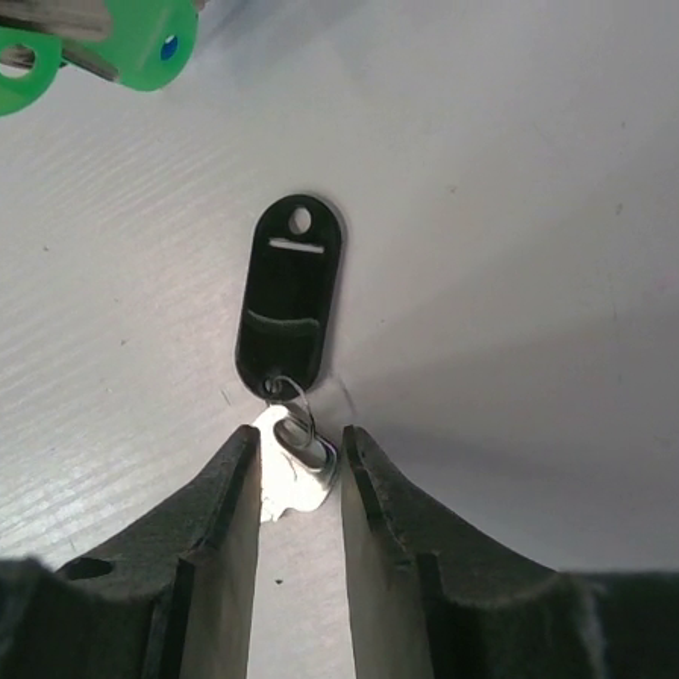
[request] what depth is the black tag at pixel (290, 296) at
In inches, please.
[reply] 6.0in
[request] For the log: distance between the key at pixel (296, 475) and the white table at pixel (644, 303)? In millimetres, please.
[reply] 85mm
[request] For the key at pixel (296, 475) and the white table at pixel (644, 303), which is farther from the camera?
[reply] the key
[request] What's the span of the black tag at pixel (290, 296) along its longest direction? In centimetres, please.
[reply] 5.0cm
